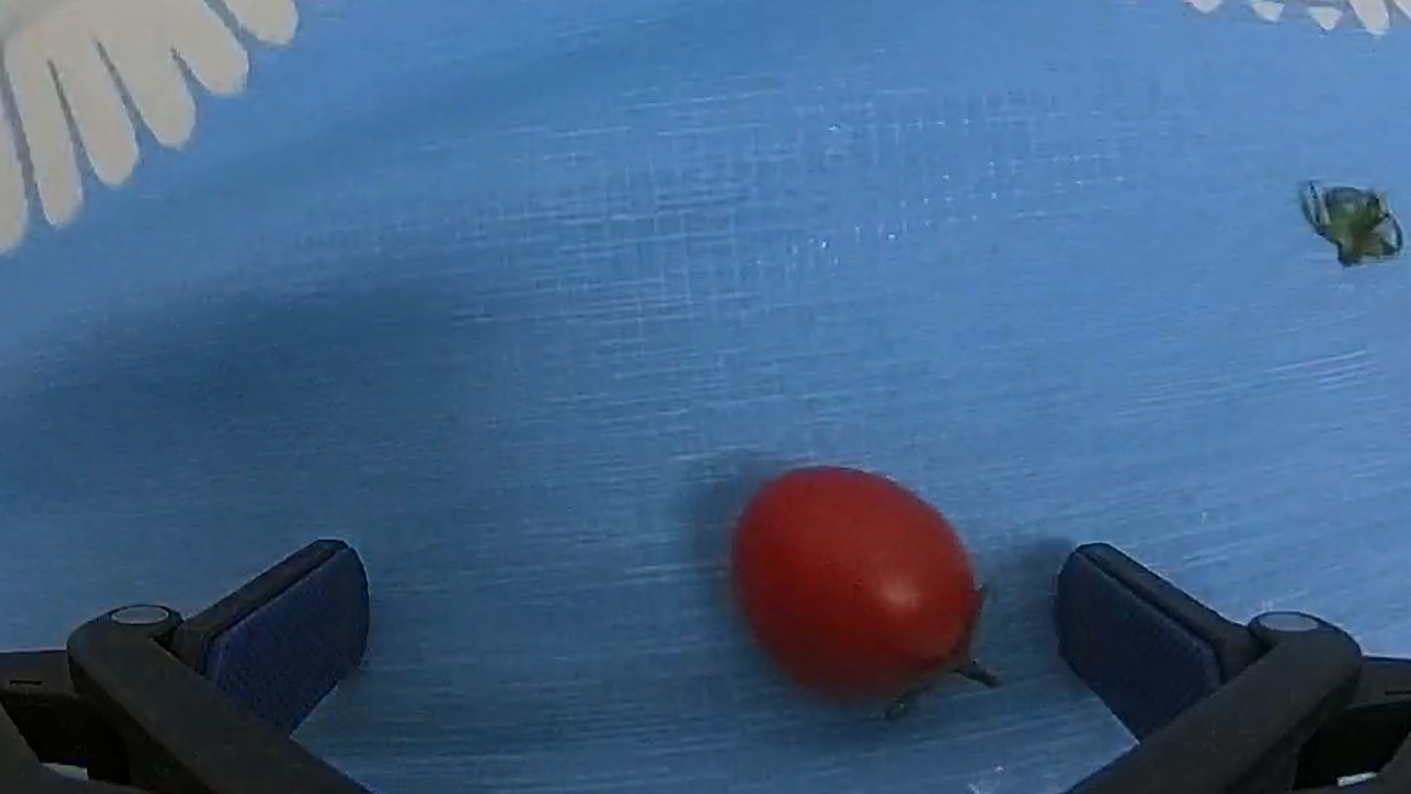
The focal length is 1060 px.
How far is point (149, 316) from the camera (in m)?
0.170
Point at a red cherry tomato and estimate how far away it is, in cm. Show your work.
Location: (851, 579)
Edges: (733, 601), (973, 569)
Size in the image = √((973 − 733)² + (601 − 569)²) = 242 px
Real size ≈ 3.2 cm
Distance = focal length × real size ÷ size in the image = 1060 × 3.2 ÷ 242 = 14.0 cm
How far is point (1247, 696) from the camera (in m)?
0.079
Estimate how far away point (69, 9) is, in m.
0.200
